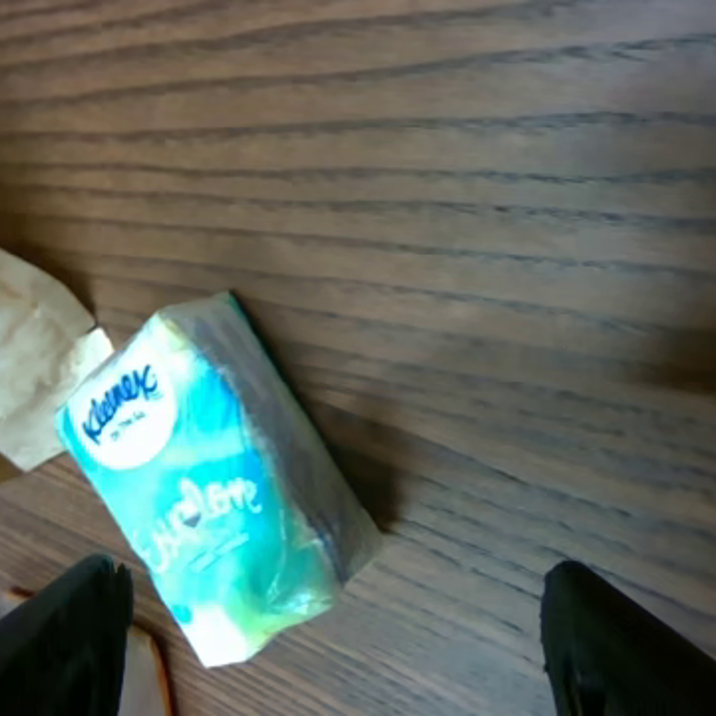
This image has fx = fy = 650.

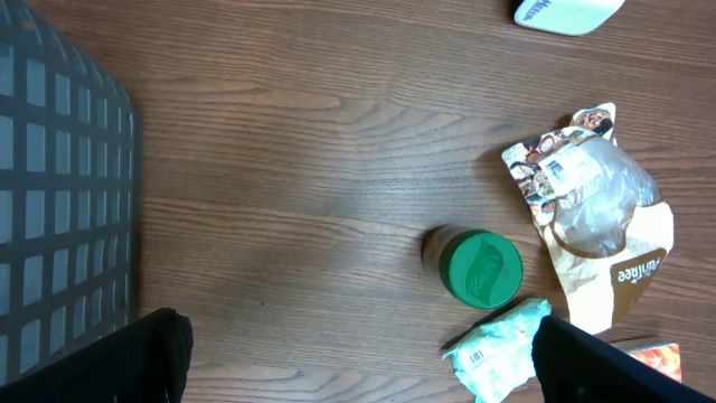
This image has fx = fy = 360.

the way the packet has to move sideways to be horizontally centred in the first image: right.
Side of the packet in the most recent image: right.
